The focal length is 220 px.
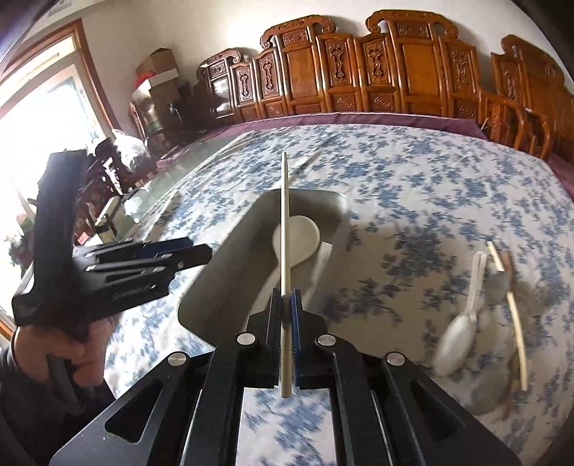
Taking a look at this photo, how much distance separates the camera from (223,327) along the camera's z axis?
0.227 m

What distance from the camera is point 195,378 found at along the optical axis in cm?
6.1

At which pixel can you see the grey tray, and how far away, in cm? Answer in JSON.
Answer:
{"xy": [216, 279], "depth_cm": 23.8}

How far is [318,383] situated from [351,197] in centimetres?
30.2

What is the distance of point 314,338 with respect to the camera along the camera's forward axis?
78 mm

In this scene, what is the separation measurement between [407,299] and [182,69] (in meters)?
2.312

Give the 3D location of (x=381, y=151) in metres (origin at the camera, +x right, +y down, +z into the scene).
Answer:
(0.203, -0.192, 0.411)

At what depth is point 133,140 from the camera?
144.9 centimetres

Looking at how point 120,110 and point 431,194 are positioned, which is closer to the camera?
point 431,194

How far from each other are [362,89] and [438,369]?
128.5 centimetres

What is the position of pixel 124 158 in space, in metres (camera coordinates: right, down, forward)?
(-1.344, -0.691, 1.380)

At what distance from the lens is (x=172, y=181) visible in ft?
2.055

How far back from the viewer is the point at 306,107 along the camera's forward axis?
1184 millimetres

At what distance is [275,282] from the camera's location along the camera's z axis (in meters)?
0.249

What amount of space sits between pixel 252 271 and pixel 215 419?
0.235 m

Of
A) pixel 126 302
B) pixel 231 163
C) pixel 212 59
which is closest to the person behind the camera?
pixel 126 302

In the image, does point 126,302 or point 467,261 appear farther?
point 467,261

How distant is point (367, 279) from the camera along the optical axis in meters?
0.224

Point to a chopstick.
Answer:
[284,230]
